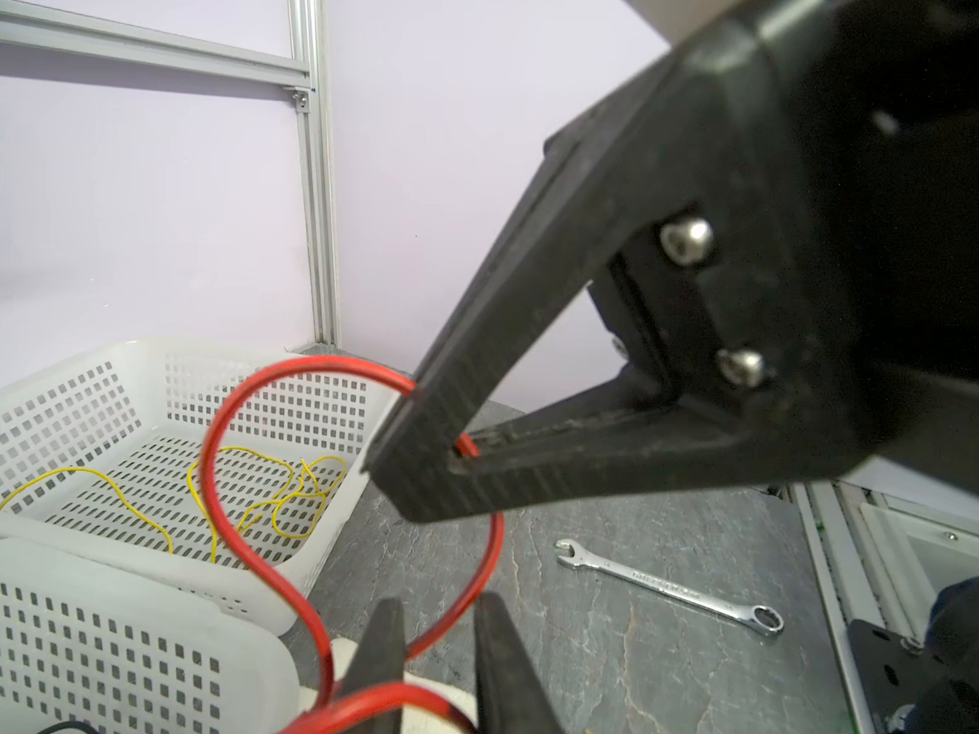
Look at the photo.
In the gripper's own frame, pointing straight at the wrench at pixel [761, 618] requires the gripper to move down.
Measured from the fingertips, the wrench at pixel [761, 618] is 39.4 cm away.
